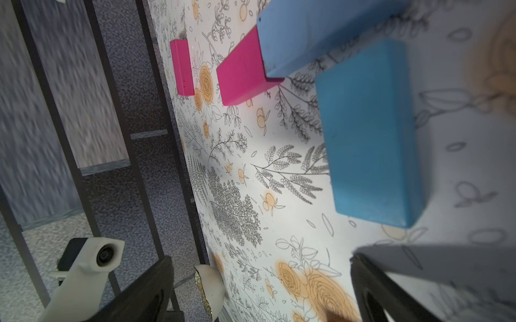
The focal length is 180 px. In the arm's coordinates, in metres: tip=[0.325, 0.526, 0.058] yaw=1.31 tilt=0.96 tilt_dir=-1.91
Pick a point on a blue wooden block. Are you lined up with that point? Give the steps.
Blue wooden block: pixel (364, 95)
Where the gripper would land, going straight down: (317, 229)
Offset right in the image ≈ 0.020 m
Offset up in the image ≈ 0.079 m
Image right, in the arm's axes = (cos(yaw), sin(yaw)) = (cos(1.31), sin(1.31)) = (0.258, 0.966)
Image up, in the arm's axes = (-sin(yaw), cos(yaw)) = (-0.966, 0.258)
Move = offset right × image right + offset up × image up = 0.020 × (0.258, 0.966) + 0.079 × (-0.966, 0.258) = (-0.071, 0.040) m
Goal = tip + move = (0.325, 0.526) + (-0.071, 0.040) = (0.254, 0.566) m
Length of the move = √((-0.071)² + 0.040²) = 0.081 m
Lined up (within 0.02 m)? 0.081 ≥ 0.02, so no
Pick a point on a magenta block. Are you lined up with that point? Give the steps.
Magenta block: pixel (180, 64)
Where the gripper would land, going straight down: (317, 229)
Offset right in the image ≈ -0.214 m
Offset up in the image ≈ 0.101 m
Image right, in the arm's axes = (cos(yaw), sin(yaw)) = (cos(1.31), sin(1.31)) = (0.258, 0.966)
Image up, in the arm's axes = (-sin(yaw), cos(yaw)) = (-0.966, 0.258)
Move = offset right × image right + offset up × image up = -0.214 × (0.258, 0.966) + 0.101 × (-0.966, 0.258) = (-0.153, -0.181) m
Goal = tip + move = (0.325, 0.526) + (-0.153, -0.181) = (0.172, 0.345) m
Length of the move = √((-0.153)² + (-0.181)²) = 0.237 m
Lined up (within 0.02 m)? 0.237 ≥ 0.02, so no
